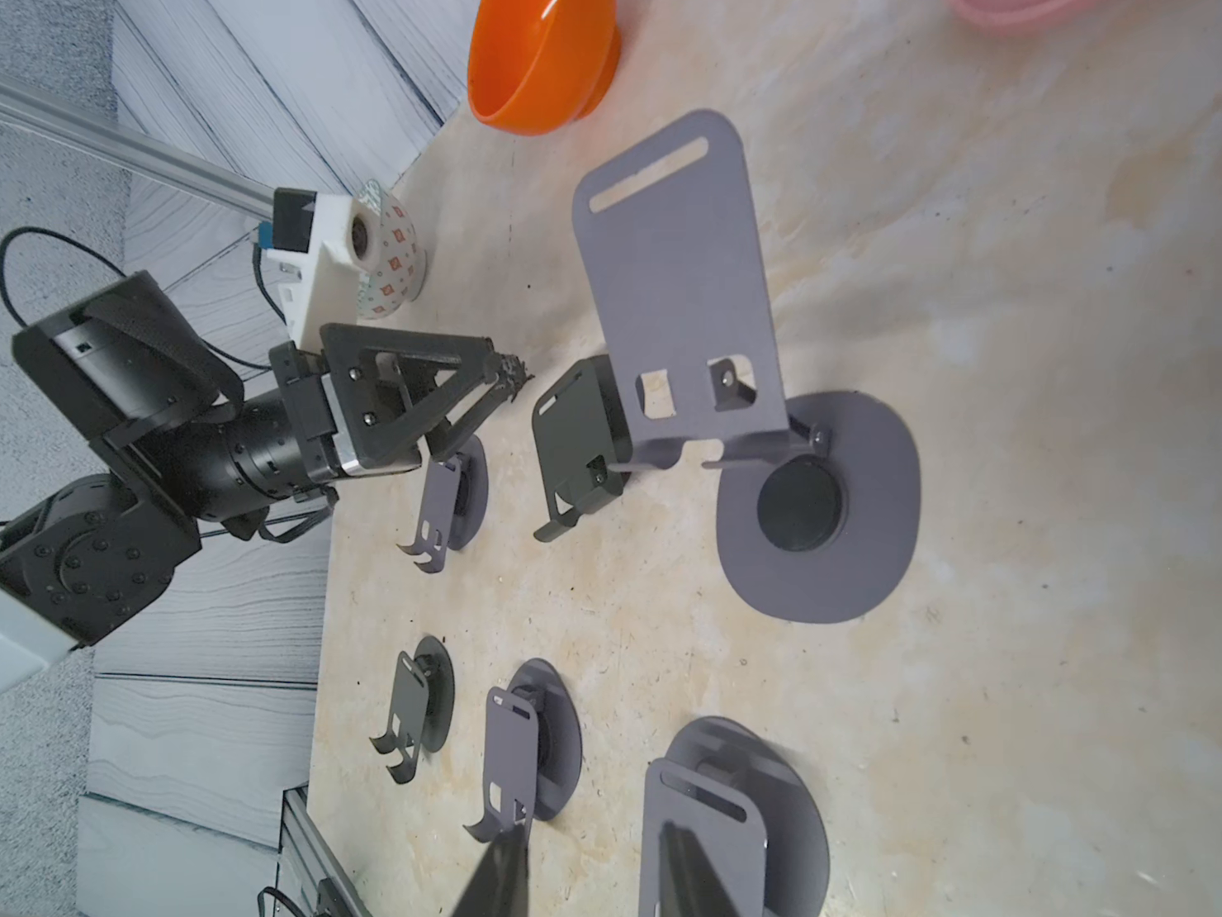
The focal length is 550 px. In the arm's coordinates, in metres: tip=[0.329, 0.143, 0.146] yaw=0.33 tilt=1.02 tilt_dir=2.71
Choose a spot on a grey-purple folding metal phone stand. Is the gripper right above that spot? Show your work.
Grey-purple folding metal phone stand: pixel (818, 492)
Going straight down, the gripper lands at: (916, 744)
Gap right in the picture ≈ -0.024 m
Gap up in the picture ≈ 0.081 m
Picture right, in the arm's axes = (cos(yaw), sin(yaw)) = (cos(0.33), sin(0.33)) = (0.946, 0.324)
Picture up, in the arm's axes = (-sin(yaw), cos(yaw)) = (-0.324, 0.946)
Move = gap right * picture right + gap up * picture up = -0.024 * (0.946, 0.324) + 0.081 * (-0.324, 0.946) = (-0.049, 0.069) m
New position = tip + move = (0.329, 0.143) + (-0.049, 0.069) = (0.280, 0.212) m
Distance to move = sqrt((-0.049)^2 + 0.069^2) = 0.085 m
Lined up (within 0.02 m)? 0.085 >= 0.02, so no
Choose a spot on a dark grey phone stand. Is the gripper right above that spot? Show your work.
Dark grey phone stand: pixel (422, 675)
Going straight down, the gripper lands at: (916, 744)
Gap right in the picture ≈ -0.340 m
Gap up in the picture ≈ -0.001 m
Picture right, in the arm's axes = (cos(yaw), sin(yaw)) = (cos(0.33), sin(0.33)) = (0.946, 0.324)
Picture up, in the arm's axes = (-sin(yaw), cos(yaw)) = (-0.324, 0.946)
Move = gap right * picture right + gap up * picture up = -0.340 * (0.946, 0.324) + (-0.001) * (-0.324, 0.946) = (-0.321, -0.111) m
New position = tip + move = (0.329, 0.143) + (-0.321, -0.111) = (0.008, 0.032) m
Distance to move = sqrt((-0.321)^2 + (-0.111)^2) = 0.340 m
Lined up (within 0.02 m)? 0.340 >= 0.02, so no
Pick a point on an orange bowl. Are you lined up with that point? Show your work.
Orange bowl: pixel (543, 49)
Going straight down, the gripper lands at: (916, 744)
Gap right in the picture ≈ -0.127 m
Gap up in the picture ≈ 0.306 m
Picture right, in the arm's axes = (cos(yaw), sin(yaw)) = (cos(0.33), sin(0.33)) = (0.946, 0.324)
Picture up, in the arm's axes = (-sin(yaw), cos(yaw)) = (-0.324, 0.946)
Move = gap right * picture right + gap up * picture up = -0.127 * (0.946, 0.324) + 0.306 * (-0.324, 0.946) = (-0.219, 0.248) m
New position = tip + move = (0.329, 0.143) + (-0.219, 0.248) = (0.110, 0.391) m
Distance to move = sqrt((-0.219)^2 + 0.248^2) = 0.331 m
Lined up (within 0.02 m)? 0.331 >= 0.02, so no
